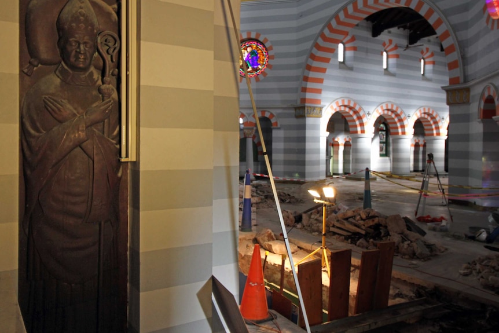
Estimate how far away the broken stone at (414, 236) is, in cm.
560.9
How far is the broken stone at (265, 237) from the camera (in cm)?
587.5
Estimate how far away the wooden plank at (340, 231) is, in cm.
627.7
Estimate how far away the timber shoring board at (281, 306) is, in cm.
350.4
